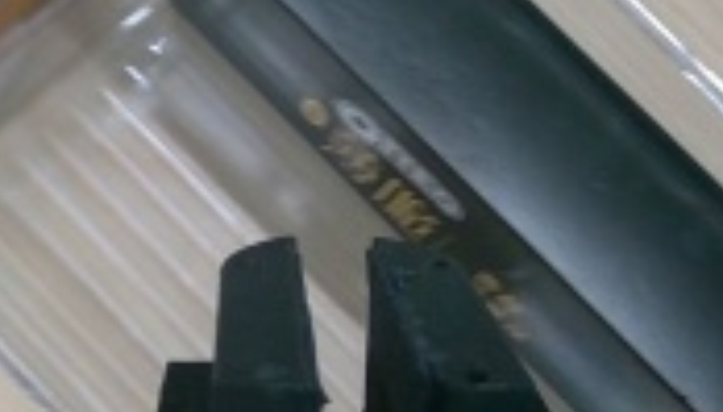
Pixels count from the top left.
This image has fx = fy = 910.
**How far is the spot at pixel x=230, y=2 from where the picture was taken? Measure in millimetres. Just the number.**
229

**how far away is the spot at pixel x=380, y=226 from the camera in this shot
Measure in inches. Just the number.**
10

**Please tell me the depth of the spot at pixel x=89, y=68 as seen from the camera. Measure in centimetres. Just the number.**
25

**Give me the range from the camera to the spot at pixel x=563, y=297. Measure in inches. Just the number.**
9

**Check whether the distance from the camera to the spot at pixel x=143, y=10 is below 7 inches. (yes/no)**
no

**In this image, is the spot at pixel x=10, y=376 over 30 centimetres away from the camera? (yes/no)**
no

